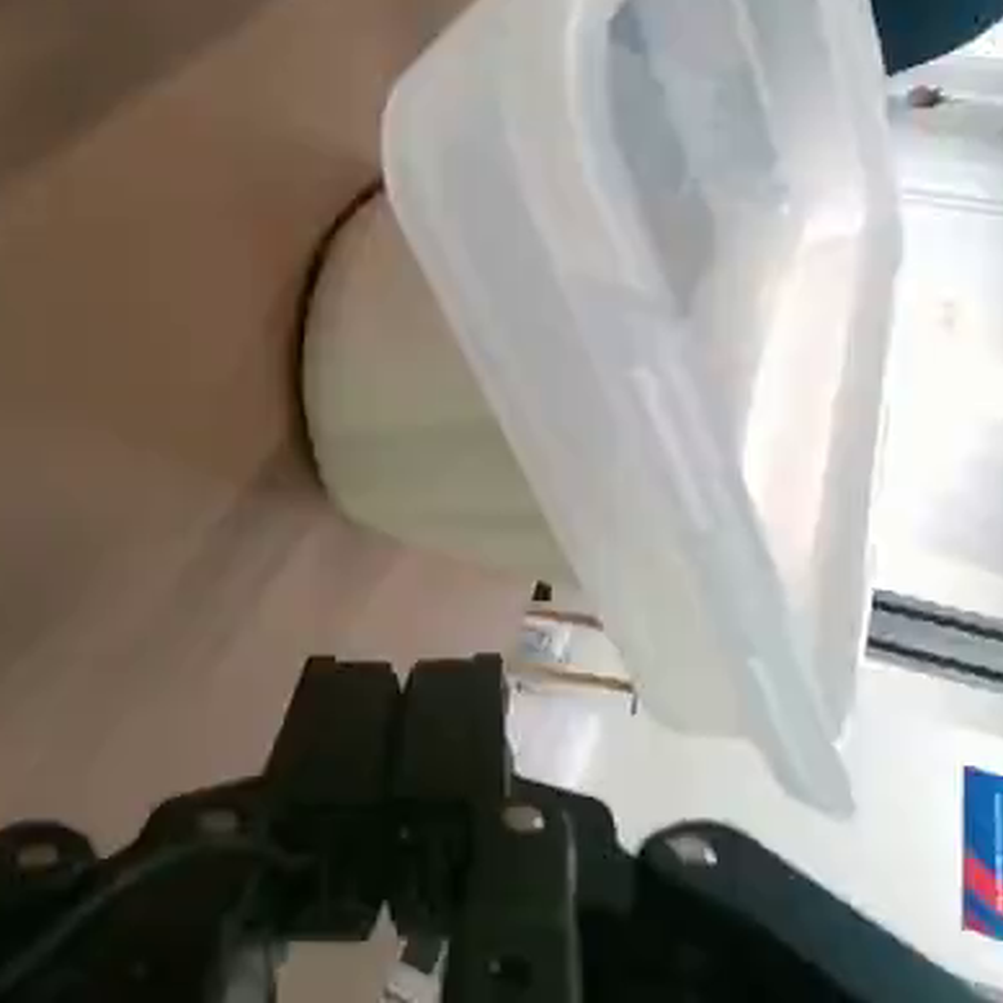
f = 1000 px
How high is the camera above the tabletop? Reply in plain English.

The camera is 148 millimeters above the tabletop.

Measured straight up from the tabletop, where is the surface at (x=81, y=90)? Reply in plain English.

Relative to the tabletop, the height of the surface at (x=81, y=90) is 0 millimeters.

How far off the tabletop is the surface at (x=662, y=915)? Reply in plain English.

Measured up from the tabletop, the surface at (x=662, y=915) is at 147 millimeters.

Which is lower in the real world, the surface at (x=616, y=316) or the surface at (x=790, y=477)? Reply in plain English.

The one that's lower is the surface at (x=616, y=316).

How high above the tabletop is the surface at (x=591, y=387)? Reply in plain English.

Relative to the tabletop, the height of the surface at (x=591, y=387) is 125 millimeters.

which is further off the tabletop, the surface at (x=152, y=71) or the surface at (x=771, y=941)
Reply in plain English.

Of the surface at (x=152, y=71) and the surface at (x=771, y=941), the surface at (x=771, y=941) is higher.

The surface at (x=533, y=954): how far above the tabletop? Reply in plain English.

The surface at (x=533, y=954) is 138 millimeters above the tabletop.

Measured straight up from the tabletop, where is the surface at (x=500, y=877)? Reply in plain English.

Measured up from the tabletop, the surface at (x=500, y=877) is at 132 millimeters.

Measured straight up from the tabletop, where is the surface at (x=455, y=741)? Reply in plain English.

Relative to the tabletop, the height of the surface at (x=455, y=741) is 119 millimeters.

